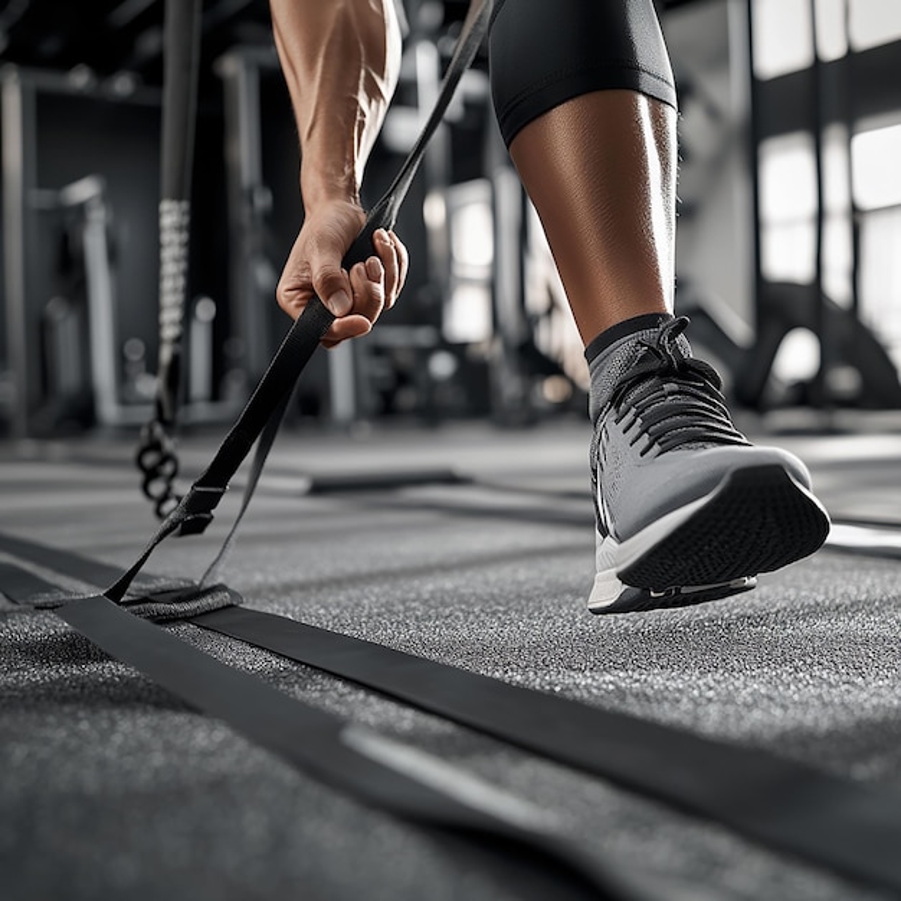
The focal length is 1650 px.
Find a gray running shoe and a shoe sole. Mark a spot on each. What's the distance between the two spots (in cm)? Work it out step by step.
Gray running shoe: at (684, 485), depth ~ 111.2 cm
Shoe sole: at (713, 544), depth ~ 111.4 cm
Offset in the image plane ~ 4.4 cm
Depth offset = 111.4 - 111.2 = 0.2 cm
Total distance = sqrt(offset in the image plane**2 + depth offset**2) = sqrt(4.4**2 + 0.2**2) = 4.4 cm
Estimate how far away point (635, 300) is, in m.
1.237
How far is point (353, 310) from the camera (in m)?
1.284
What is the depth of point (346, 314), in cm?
127.2
